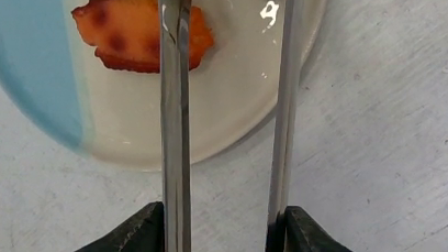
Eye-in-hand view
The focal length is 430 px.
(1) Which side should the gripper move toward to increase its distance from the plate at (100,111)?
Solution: right
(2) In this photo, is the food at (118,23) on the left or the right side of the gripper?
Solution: left
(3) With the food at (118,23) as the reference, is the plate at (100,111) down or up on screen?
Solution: down
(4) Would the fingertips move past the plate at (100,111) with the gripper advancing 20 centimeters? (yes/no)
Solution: yes
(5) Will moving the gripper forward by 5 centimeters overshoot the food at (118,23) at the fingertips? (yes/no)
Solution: no
